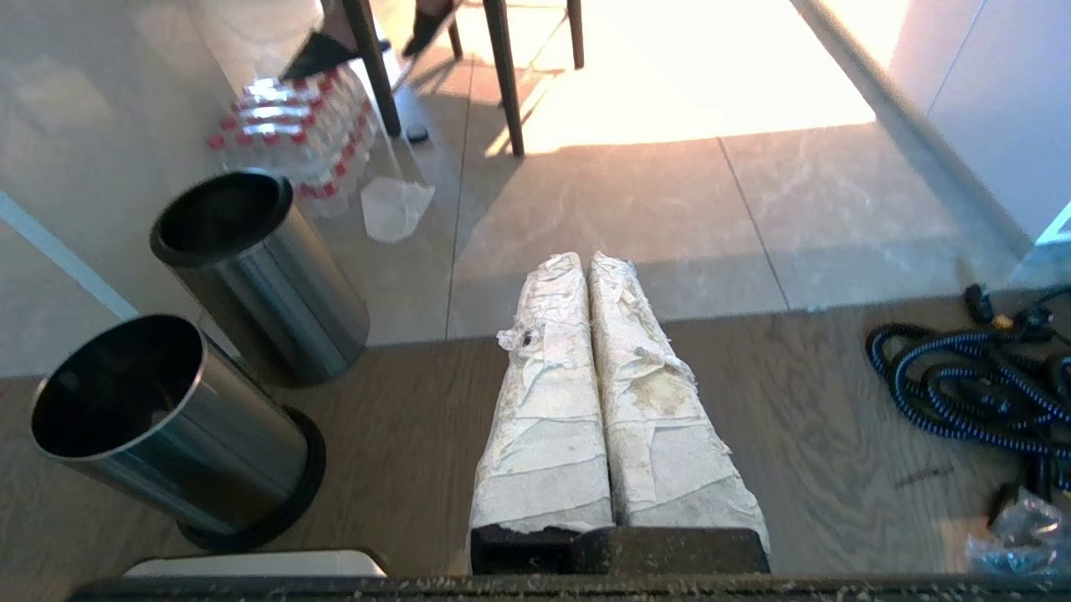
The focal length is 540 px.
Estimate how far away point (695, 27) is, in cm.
162.3
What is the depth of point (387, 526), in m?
0.78
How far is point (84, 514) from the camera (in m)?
0.83
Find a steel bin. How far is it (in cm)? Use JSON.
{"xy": [181, 455], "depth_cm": 60.3}
